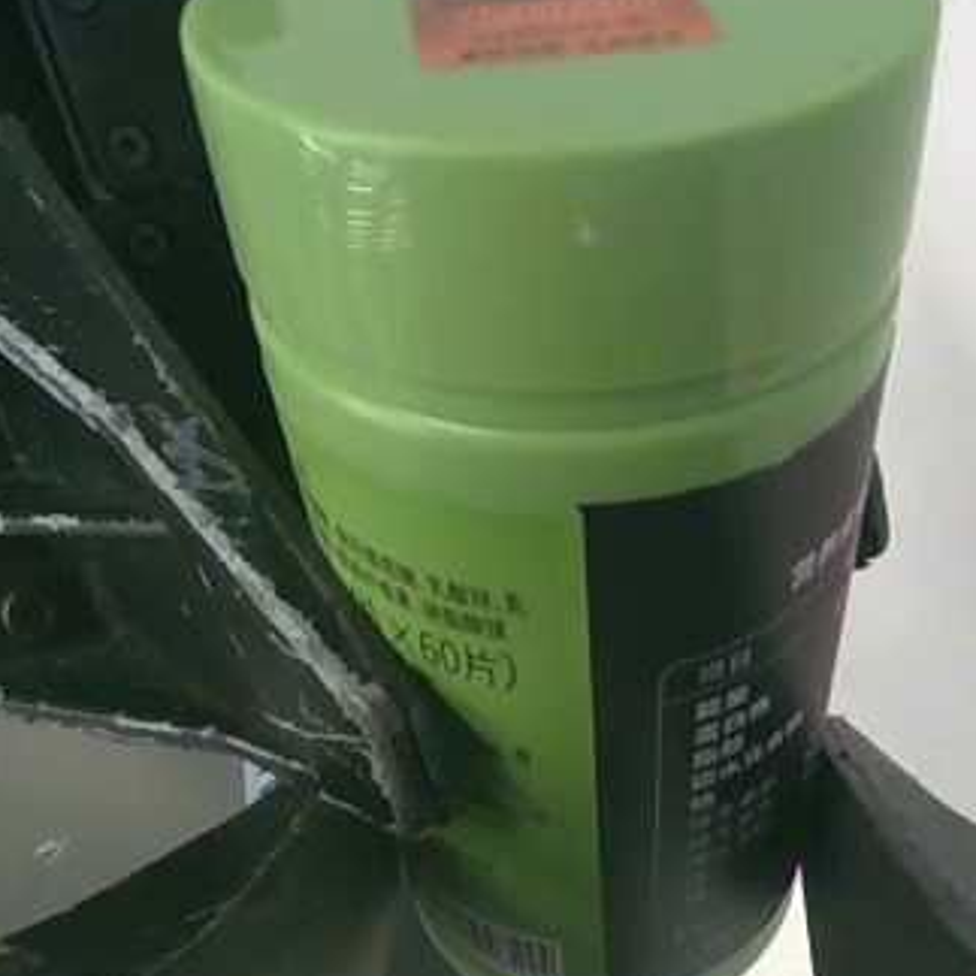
What side-to-side motion aligns the claw with the green bottle?
left 0.1 centimetres

